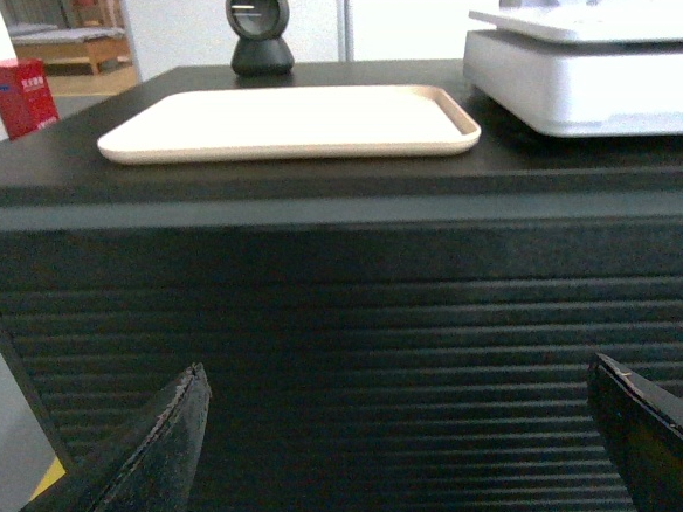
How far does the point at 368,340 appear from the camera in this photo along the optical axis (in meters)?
0.380

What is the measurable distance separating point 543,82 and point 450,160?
0.083 metres

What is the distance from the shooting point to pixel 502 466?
0.447 m

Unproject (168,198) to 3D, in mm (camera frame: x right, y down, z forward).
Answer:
(-123, -41, 338)

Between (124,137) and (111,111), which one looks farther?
(111,111)

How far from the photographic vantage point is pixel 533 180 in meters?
0.319

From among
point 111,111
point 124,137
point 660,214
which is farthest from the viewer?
point 111,111

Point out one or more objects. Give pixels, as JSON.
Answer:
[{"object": "smooth beige tray", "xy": [290, 122]}]

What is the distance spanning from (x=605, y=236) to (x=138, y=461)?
349 mm

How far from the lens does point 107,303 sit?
0.375 m

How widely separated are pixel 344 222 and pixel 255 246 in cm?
6.8

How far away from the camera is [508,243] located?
0.341 m

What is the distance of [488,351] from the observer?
384mm

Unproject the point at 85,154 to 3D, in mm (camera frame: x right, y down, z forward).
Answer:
(-211, -84, 393)

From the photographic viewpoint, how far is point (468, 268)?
350 mm

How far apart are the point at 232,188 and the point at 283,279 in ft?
0.254

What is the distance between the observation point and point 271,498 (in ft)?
1.527

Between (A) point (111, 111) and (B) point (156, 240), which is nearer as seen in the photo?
(B) point (156, 240)
